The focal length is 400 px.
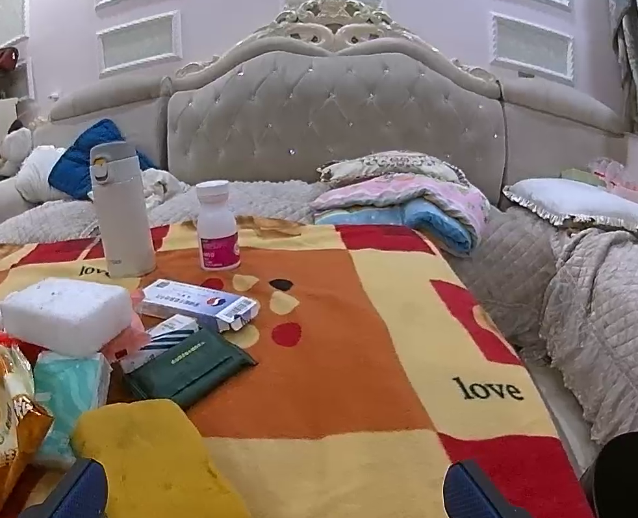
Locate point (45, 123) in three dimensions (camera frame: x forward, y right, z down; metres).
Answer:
(1.756, -1.439, -0.853)

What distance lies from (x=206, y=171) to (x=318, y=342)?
151.1 cm

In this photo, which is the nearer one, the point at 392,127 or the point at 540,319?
the point at 540,319

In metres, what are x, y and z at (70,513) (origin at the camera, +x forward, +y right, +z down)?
(0.066, -0.058, 0.057)

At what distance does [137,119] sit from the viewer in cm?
171.3

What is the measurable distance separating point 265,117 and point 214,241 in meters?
1.26

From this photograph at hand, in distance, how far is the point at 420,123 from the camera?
61.20 inches

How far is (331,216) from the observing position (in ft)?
3.60

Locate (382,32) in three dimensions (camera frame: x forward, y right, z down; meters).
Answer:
(1.608, 0.314, -1.047)

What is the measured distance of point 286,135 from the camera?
63.02 inches

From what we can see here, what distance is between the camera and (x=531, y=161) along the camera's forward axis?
5.356 feet

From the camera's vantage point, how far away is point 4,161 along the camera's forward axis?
5.348 ft

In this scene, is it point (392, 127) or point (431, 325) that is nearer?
point (431, 325)

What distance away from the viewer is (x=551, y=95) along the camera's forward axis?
5.172 feet

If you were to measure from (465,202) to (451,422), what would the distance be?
3.054 feet

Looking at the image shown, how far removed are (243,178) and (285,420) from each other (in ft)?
5.01

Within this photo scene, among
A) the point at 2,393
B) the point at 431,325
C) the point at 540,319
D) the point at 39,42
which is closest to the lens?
the point at 2,393

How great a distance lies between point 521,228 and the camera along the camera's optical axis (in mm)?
1178

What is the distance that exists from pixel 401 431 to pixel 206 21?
2049 millimetres

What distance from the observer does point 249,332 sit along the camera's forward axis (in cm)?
34.1

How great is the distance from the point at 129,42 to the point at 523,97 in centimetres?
191.8

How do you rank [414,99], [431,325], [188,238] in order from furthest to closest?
1. [414,99]
2. [188,238]
3. [431,325]

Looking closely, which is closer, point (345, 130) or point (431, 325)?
point (431, 325)
